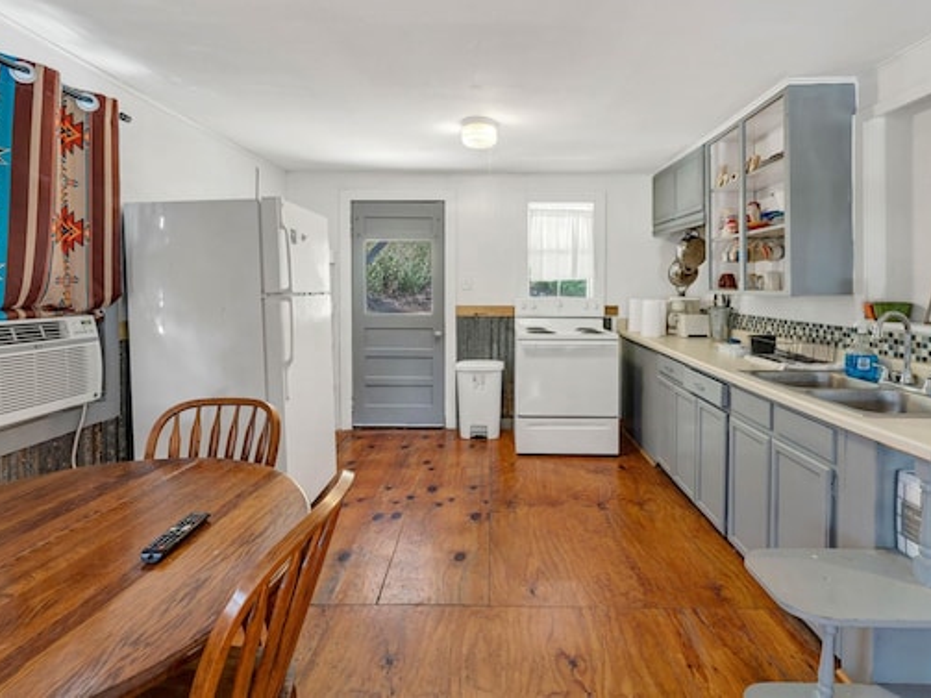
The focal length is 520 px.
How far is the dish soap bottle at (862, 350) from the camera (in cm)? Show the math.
Edge pixels: (862, 325), (862, 380)
Physical size across the line of sight ≈ 24.1 cm
Size in pixels = 380 - 325 = 55 px
Distance = focal length * physical size / size in pixels = 520 * 24.1 / 55 = 227.9 cm
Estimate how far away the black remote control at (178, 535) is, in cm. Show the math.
Edge pixels: (142, 565), (206, 512)
Physical size across the line of sight ≈ 18.3 cm
Size in pixels = sqrt((206 - 142)^2 + (565 - 512)^2) = 83 px
Distance = focal length * physical size / size in pixels = 520 * 18.3 / 83 = 114.7 cm
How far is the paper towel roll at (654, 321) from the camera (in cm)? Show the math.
Edge pixels: (654, 299), (654, 338)
Physical size across the line of sight ≈ 29.3 cm
Size in pixels = 338 - 299 = 39 px
Distance = focal length * physical size / size in pixels = 520 * 29.3 / 39 = 390.7 cm
